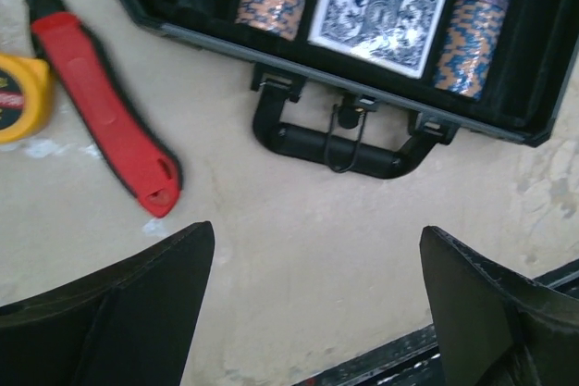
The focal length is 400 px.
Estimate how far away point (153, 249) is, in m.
0.113
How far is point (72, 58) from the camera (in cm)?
24.6
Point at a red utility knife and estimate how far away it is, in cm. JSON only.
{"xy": [141, 161], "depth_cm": 26.6}
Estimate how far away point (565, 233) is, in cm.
41.5
